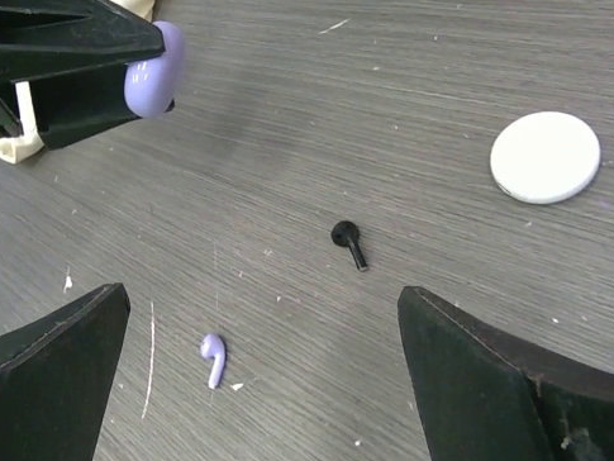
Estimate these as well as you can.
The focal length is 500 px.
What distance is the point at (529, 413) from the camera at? 78 mm
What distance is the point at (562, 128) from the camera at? 258 mm
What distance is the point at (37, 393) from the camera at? 91 mm
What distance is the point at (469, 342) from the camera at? 101 mm
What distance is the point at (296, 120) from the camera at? 360 mm
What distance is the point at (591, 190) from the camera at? 259 mm
